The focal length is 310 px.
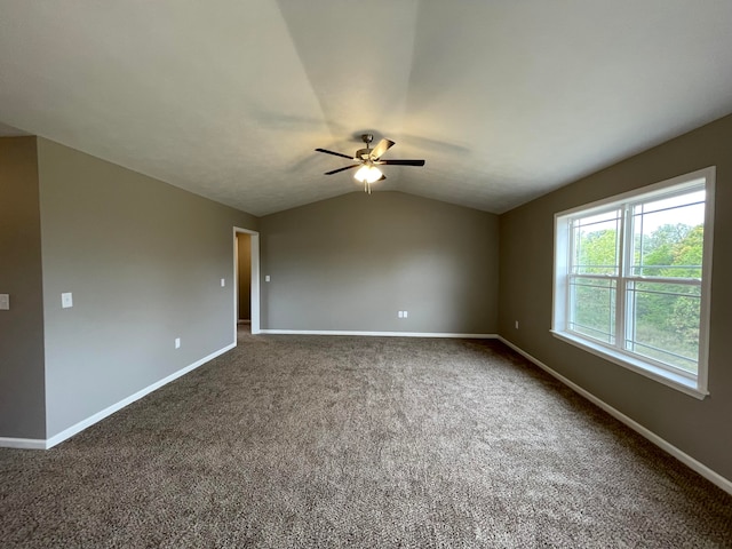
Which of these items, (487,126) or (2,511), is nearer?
(2,511)

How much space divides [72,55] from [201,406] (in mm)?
2790

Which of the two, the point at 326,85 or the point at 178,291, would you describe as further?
the point at 178,291

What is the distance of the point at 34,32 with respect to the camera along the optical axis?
147 cm

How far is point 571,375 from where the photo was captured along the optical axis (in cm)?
351

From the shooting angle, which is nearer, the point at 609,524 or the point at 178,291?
the point at 609,524

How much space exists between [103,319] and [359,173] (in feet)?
8.95

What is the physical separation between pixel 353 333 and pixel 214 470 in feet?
13.4

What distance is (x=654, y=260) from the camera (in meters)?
2.58

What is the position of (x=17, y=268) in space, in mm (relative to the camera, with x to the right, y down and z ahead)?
(-2558, -46, 2283)

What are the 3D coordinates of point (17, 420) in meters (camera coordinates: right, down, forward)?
(-2.63, 1.10, 2.34)

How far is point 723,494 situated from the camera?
1845 millimetres

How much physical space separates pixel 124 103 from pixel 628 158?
3954mm

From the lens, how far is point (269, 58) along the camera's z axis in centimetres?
191

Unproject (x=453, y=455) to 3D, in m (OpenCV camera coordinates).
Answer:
(0.63, 1.31, 2.24)

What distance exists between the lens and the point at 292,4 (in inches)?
60.2

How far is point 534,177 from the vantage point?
3625 millimetres

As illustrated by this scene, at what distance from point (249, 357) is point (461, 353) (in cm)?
321

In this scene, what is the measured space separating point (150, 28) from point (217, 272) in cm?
359

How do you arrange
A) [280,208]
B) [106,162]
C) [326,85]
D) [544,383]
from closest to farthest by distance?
1. [326,85]
2. [106,162]
3. [544,383]
4. [280,208]

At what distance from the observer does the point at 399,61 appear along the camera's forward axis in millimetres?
1989

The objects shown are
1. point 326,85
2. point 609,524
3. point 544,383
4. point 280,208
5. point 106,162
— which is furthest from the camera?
point 280,208

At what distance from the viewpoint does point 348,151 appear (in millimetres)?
3666
